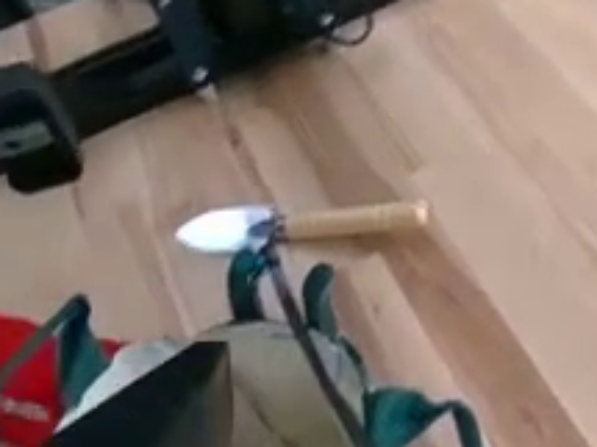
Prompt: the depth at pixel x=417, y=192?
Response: Looking through the camera, pixel x=417, y=192 is about 59.8 cm away.

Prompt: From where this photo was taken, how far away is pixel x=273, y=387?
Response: From where the picture was taken, pixel x=273, y=387 is about 40.5 cm away.

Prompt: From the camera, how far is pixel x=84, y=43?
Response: In camera coordinates, pixel x=84, y=43 has a depth of 79.5 cm.

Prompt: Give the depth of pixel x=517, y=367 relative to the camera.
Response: Pixel x=517, y=367 lies at roughly 49.9 cm from the camera.

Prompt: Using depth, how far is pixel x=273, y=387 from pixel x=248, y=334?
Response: A string stretched from pixel x=273, y=387 to pixel x=248, y=334 would measure 3.0 cm.

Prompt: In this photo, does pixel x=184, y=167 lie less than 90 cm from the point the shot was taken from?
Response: Yes

